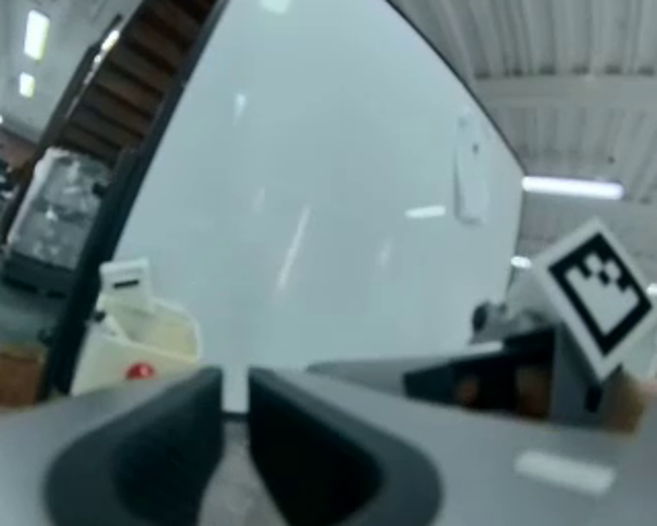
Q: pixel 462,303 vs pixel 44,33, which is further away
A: Pixel 44,33.
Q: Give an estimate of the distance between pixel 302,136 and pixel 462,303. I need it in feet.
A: About 2.1 feet.
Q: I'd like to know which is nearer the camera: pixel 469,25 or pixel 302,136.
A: Pixel 302,136.
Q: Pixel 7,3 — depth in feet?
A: About 4.1 feet.
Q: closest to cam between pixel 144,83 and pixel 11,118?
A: Pixel 144,83.
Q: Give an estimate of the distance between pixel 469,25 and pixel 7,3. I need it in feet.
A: About 13.3 feet.
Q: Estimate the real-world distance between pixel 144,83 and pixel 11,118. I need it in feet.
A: About 9.6 feet.
